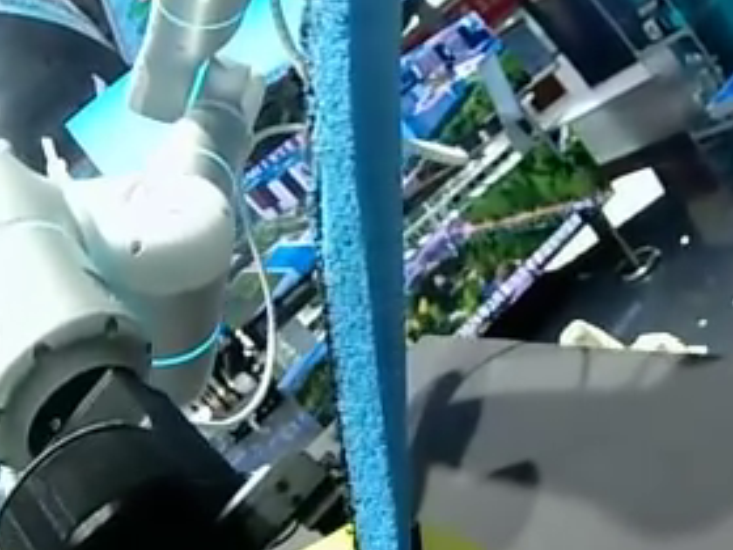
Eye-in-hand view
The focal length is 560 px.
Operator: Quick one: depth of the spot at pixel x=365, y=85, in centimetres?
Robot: Depth: 5.6 centimetres.
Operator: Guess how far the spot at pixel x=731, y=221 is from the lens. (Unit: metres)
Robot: About 1.930 metres.
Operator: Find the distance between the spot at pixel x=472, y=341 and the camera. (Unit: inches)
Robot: That's 29.7 inches.
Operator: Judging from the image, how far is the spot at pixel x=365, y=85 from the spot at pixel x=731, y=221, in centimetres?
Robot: It's about 240.9 centimetres.
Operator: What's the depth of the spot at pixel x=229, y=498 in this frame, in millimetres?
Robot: 187 millimetres from the camera.
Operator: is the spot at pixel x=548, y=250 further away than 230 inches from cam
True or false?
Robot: false
